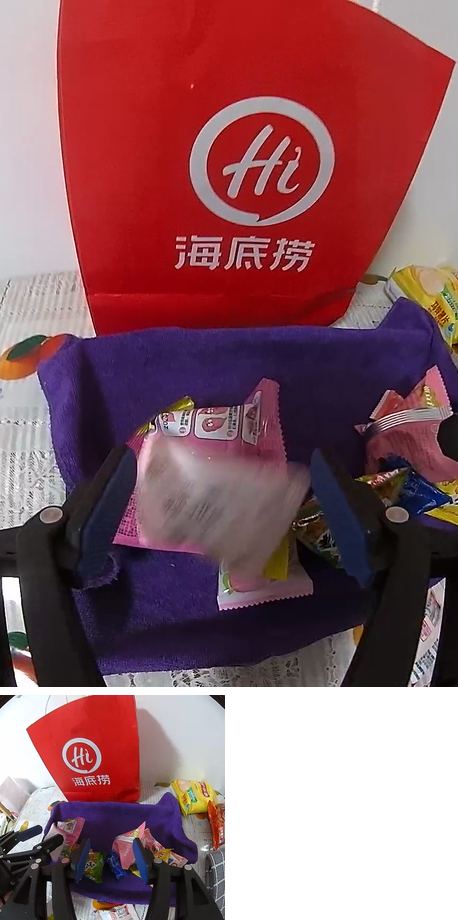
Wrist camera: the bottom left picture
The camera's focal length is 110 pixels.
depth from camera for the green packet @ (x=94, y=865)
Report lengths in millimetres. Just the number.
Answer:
149
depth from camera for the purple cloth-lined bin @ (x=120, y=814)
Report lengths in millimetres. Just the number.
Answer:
260
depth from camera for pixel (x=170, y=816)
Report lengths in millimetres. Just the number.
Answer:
224
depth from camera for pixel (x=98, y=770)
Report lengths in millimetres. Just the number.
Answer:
213
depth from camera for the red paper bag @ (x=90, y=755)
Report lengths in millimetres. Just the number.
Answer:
185
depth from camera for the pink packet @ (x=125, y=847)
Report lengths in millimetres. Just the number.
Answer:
153
